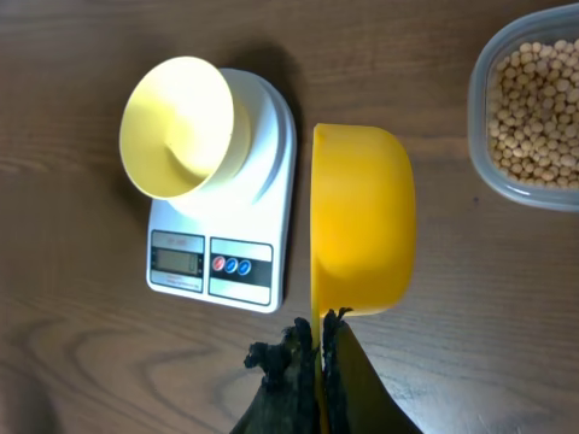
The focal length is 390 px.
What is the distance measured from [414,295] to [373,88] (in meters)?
0.180

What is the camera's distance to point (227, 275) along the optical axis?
14.32 inches

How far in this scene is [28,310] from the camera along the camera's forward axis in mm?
507

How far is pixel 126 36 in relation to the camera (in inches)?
18.91

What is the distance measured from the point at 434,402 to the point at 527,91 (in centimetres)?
23.2

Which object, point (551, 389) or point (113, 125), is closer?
point (551, 389)

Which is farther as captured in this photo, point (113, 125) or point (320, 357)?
point (113, 125)

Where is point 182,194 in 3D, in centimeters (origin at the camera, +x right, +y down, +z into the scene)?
(-8.3, -1.8, 31.0)

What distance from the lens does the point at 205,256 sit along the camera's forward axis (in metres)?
0.374

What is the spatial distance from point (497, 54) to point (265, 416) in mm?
258

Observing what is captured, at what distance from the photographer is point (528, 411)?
0.875ft

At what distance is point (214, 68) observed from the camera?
305mm

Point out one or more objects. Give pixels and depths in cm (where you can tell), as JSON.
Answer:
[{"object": "bright yellow scoop", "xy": [364, 217]}, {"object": "bowl", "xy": [179, 127], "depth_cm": 36.9}, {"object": "scale", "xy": [220, 261], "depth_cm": 36.7}]

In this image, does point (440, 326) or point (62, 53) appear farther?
point (62, 53)

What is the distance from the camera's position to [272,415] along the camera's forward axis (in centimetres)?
6.1

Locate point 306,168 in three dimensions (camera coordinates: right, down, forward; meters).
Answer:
(0.016, -0.045, 0.358)

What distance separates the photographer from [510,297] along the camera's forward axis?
10.96 inches

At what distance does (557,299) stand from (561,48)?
0.167 metres
